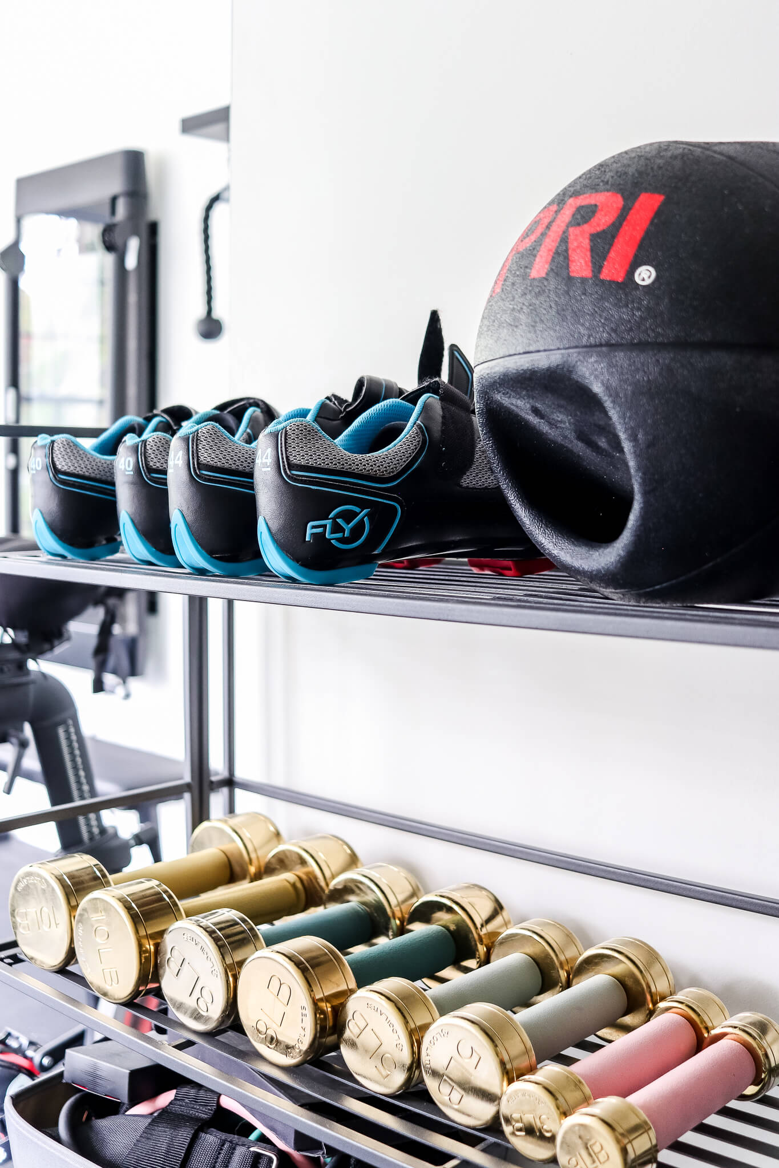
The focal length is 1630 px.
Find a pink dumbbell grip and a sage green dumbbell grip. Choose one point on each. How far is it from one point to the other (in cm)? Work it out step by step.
Pink dumbbell grip: at (638, 1057), depth ~ 84.7 cm
Sage green dumbbell grip: at (572, 1015), depth ~ 88.8 cm
Gap across the image ~ 3.1 cm
Depth gap = 88.8 - 84.7 = 4.1 cm
Total distance = sqrt(gap across the image**2 + depth gap**2) = sqrt(3.1**2 + 4.1**2) = 5.1 cm
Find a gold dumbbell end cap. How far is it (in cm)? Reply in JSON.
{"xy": [293, 999], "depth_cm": 88.0}
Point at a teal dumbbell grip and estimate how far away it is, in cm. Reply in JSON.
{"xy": [326, 927], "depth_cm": 102.7}
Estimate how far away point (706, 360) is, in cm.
66.5
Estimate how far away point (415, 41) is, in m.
1.087
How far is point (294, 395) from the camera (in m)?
1.194
